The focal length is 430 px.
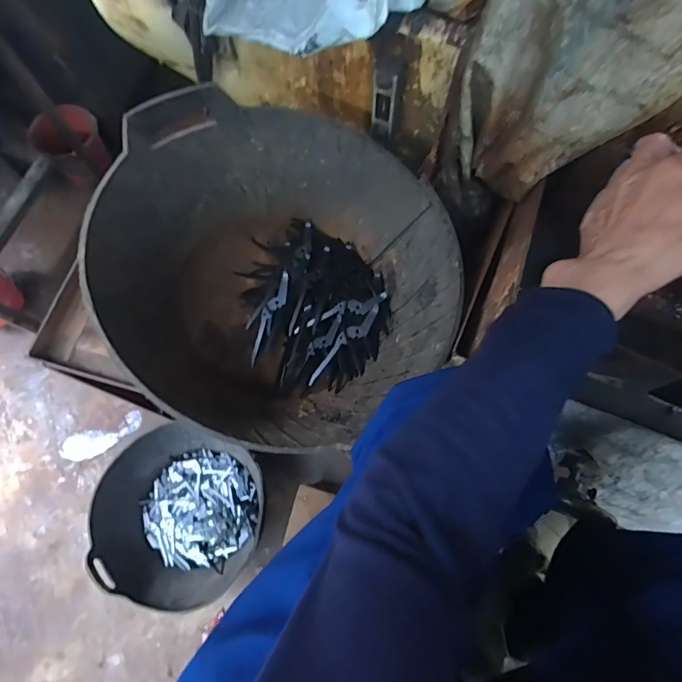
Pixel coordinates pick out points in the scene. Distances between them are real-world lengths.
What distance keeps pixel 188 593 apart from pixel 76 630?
15.41 inches

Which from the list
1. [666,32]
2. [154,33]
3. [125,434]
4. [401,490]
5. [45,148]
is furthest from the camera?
[45,148]

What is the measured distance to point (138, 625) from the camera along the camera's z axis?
1.152 m

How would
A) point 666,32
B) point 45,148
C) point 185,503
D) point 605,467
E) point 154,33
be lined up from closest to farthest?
point 666,32 < point 605,467 < point 154,33 < point 185,503 < point 45,148

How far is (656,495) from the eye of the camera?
21.90 inches

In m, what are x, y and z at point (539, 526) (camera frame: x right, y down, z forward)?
(0.333, 0.311, 0.724)

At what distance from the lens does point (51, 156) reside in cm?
145.0

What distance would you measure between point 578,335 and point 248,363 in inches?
18.91

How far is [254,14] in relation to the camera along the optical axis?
472 mm

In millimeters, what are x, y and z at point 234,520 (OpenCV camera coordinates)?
(-286, 482, 1154)

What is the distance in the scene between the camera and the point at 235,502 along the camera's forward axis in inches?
45.88

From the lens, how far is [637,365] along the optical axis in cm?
40.6

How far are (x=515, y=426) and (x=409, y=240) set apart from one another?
1.308ft

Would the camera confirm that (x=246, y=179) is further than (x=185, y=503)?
No

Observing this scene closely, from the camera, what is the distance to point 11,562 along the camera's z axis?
1.199 m

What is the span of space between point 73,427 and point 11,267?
597mm

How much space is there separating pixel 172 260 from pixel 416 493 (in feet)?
1.660

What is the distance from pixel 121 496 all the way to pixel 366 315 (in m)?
0.860

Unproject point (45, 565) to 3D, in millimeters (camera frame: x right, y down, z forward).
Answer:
(-815, 618, 1186)

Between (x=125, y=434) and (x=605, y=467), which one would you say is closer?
(x=605, y=467)

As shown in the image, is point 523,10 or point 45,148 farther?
point 45,148

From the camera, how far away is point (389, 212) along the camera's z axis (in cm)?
61.0

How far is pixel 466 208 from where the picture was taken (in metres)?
0.630
